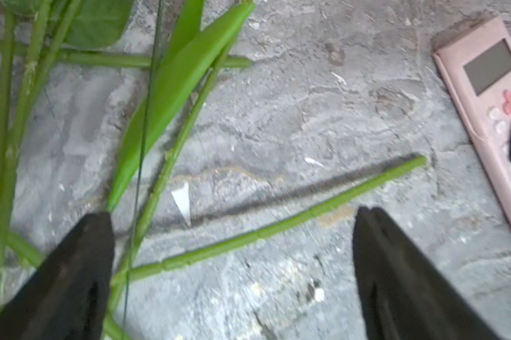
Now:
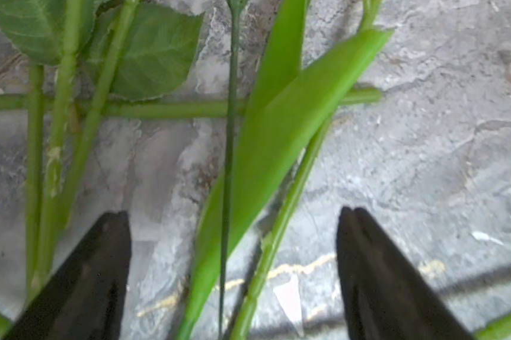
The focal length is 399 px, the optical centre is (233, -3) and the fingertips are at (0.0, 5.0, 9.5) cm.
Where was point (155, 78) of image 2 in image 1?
[96, 36]
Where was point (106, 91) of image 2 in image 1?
[61, 41]
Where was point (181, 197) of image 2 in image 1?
[108, 124]
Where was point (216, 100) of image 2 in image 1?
[139, 57]
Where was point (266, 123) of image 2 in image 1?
[173, 66]
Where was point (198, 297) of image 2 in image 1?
[115, 195]
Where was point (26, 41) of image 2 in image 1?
out of view
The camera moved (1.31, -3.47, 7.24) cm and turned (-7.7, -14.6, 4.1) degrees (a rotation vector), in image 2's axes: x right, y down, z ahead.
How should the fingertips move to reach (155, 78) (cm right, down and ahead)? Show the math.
In image 1: (96, 36)
Lens distortion: small
Corrected for the turn = (96, 36) rotated by (7.7, 14.6, -4.1) degrees = (204, -13)
Shift in y = -13 - 78 = -91 px
Pixels from centre = -13 - (-3) = -10 px
Depth = (focal length * move down - pixels from centre * move ahead) / shift = (399 * (-3.47) - (-10) * 7.24) / (-91) = (-1384.53 - (-72.4)) / (-91) = -1312.13 / (-91) = 14.4 cm
Right of the camera: about -2.8 cm
Down from the camera: about 2.7 cm
Offset = (right, down, depth) - fingertips = (-2.8, 2.7, 14.4) - (0.0, 5.0, 9.5) = (-2.8, -2.3, 4.9) cm
Would the fingertips close on that exact spot? no
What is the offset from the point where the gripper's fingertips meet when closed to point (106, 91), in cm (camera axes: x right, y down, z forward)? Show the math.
In image 1: (61, 41)
Lens distortion: small
Corrected for the turn = (61, 41) rotated by (7.7, 14.6, -4.1) degrees = (174, -6)
Shift in y = -6 - 91 = -97 px
Pixels from centre = -6 - (-3) = -3 px
Depth = (focal length * move down - pixels from centre * move ahead) / shift = (399 * (-3.47) - (-3) * 7.24) / (-97) = (-1384.53 - (-21.72)) / (-97) = -1362.81 / (-97) = 14.0 cm
Right of the camera: about -4.4 cm
Down from the camera: about 3.1 cm
Offset = (right, down, depth) - fingertips = (-4.4, 3.1, 14.0) - (0.0, 5.0, 9.5) = (-4.4, -1.9, 4.5) cm
Would the fingertips close on that exact spot? no
